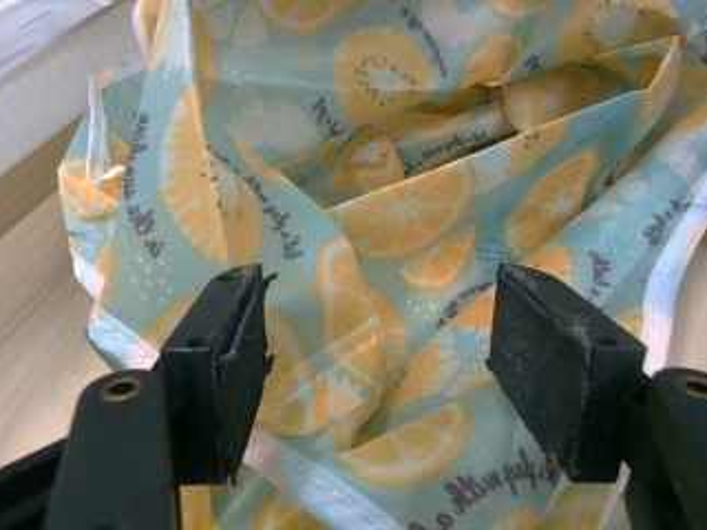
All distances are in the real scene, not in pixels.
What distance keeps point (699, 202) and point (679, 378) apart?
0.167 meters

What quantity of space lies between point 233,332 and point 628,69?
204 millimetres

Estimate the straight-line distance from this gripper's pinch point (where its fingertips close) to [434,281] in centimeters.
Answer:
9.2

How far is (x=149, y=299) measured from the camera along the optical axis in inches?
4.85

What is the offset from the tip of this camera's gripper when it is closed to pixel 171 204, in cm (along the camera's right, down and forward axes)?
(-5.8, -2.5, 2.0)

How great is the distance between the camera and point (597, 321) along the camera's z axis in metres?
0.077

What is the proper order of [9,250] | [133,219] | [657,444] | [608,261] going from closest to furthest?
1. [657,444]
2. [133,219]
3. [608,261]
4. [9,250]

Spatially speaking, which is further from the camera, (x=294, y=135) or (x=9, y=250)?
(x=9, y=250)

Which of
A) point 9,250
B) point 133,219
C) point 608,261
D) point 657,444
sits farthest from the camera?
point 9,250

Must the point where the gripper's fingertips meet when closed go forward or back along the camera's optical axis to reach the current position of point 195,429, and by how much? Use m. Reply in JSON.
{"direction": "back", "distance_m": 0.042}

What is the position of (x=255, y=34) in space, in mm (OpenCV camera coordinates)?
(-37, -88, 180)

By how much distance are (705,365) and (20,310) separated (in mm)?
304

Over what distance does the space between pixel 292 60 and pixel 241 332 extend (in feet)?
0.464

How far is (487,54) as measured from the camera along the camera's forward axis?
198mm

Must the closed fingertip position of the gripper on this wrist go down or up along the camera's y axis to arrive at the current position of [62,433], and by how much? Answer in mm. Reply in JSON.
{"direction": "down", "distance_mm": 60}

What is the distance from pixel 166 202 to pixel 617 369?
0.380 feet

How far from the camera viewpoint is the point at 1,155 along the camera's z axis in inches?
8.23

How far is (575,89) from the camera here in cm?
21.2

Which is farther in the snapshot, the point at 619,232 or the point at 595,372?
the point at 619,232

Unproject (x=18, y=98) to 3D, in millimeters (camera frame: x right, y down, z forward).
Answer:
(-148, -74, 207)

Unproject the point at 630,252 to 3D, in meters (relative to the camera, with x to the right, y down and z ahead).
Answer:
(0.105, -0.005, 0.183)

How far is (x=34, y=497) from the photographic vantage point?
0.062 metres

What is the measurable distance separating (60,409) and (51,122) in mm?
134

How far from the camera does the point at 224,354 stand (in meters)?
0.074

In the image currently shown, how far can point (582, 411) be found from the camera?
72mm

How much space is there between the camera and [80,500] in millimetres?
47
